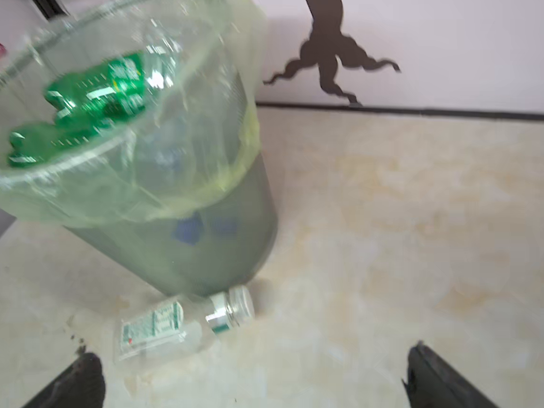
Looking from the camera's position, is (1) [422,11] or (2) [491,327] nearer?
(2) [491,327]

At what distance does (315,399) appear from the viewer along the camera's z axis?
1.130 ft

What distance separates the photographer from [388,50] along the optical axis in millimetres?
512

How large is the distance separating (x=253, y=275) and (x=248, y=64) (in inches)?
10.48

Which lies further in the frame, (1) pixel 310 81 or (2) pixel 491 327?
(1) pixel 310 81

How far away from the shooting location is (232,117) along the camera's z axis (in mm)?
223

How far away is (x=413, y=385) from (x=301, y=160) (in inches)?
17.57

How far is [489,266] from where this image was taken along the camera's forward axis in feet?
1.235

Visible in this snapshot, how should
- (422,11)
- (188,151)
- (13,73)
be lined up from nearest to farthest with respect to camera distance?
1. (188,151)
2. (13,73)
3. (422,11)

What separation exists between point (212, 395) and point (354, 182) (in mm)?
319

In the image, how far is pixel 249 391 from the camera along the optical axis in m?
0.362

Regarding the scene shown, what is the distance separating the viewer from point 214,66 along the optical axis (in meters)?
0.209

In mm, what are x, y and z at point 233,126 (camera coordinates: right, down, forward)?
(-29, -53, 229)

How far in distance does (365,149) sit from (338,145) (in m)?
0.044

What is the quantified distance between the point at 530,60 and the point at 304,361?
19.03 inches

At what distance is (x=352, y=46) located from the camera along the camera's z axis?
526 millimetres

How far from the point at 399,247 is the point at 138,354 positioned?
32.7 cm

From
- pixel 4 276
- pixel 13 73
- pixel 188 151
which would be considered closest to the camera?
pixel 188 151

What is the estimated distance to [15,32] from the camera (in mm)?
612

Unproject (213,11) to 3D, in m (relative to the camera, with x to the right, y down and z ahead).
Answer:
(-0.054, -0.167, 0.282)

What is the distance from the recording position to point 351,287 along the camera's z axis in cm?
39.8

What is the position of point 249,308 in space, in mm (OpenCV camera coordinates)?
(-28, 113, 381)

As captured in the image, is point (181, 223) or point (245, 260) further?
point (245, 260)
